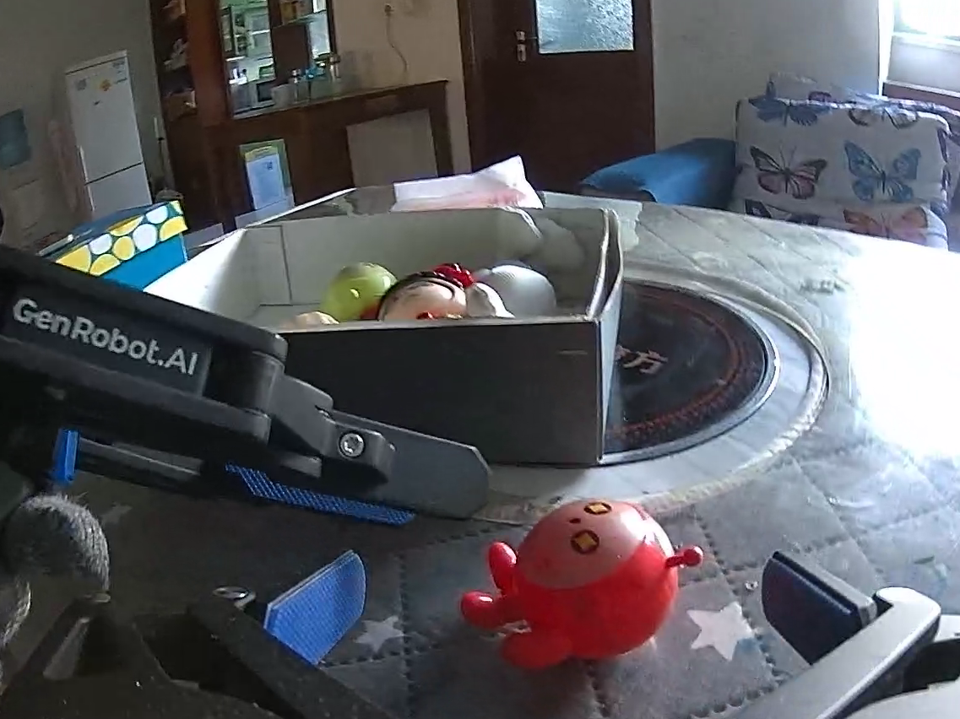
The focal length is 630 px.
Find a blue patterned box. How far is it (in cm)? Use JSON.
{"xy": [129, 240], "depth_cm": 46.2}
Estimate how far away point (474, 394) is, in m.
0.269
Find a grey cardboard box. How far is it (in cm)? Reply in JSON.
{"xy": [528, 377], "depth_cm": 26.3}
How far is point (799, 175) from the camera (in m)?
1.507
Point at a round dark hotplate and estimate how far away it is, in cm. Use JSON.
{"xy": [700, 369], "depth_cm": 35.9}
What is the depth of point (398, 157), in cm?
273.7
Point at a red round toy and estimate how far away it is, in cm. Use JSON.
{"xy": [593, 592], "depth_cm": 16.5}
